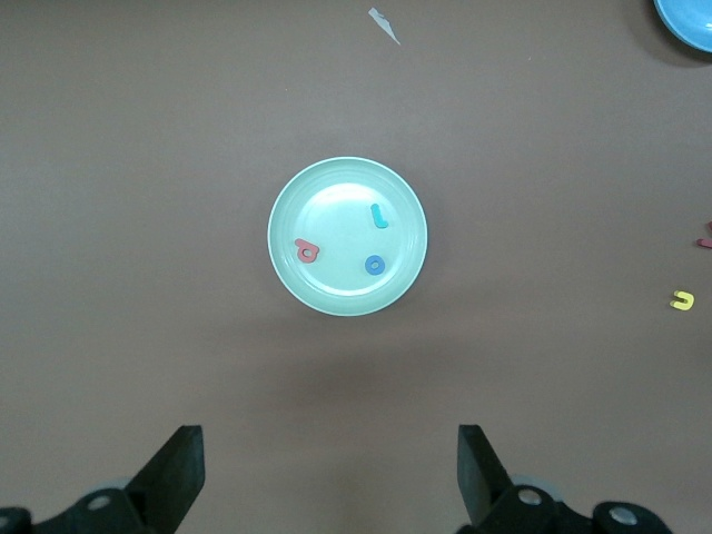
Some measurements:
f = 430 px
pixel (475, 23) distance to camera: 52 centimeters
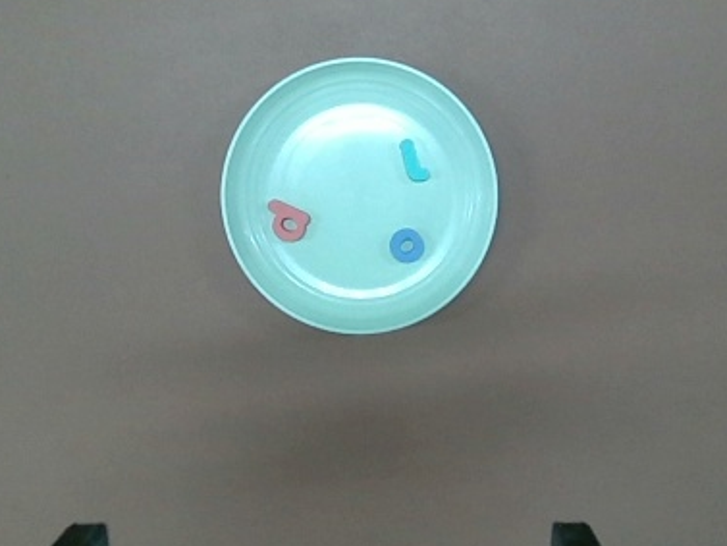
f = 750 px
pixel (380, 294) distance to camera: 56 centimeters
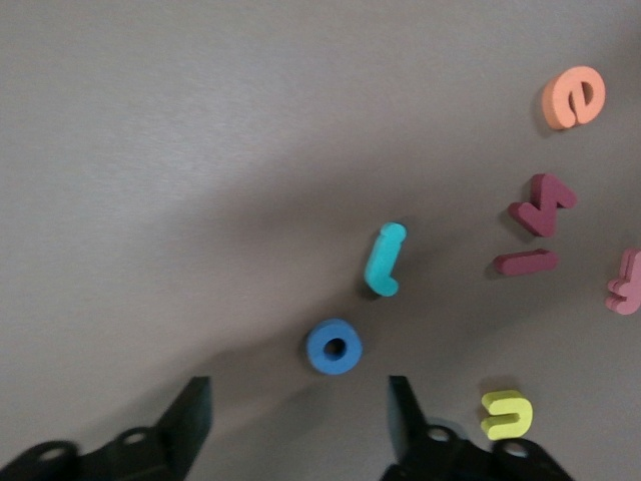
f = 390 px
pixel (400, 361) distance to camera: 19 centimeters
